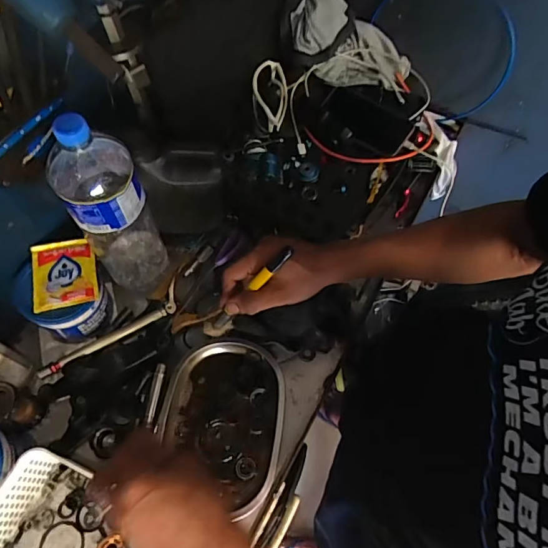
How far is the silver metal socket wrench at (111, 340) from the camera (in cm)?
61.0
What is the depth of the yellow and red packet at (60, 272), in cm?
57.0
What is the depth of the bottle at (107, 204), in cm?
54.3
